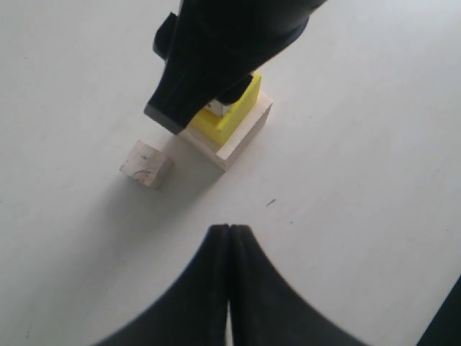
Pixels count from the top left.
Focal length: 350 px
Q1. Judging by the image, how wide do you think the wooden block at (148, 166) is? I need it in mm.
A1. Edge to edge, the wooden block at (148, 166) spans 46 millimetres.

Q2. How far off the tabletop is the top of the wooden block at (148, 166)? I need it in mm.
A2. Measured up from the tabletop, the highest point of the wooden block at (148, 166) is at 39 millimetres.

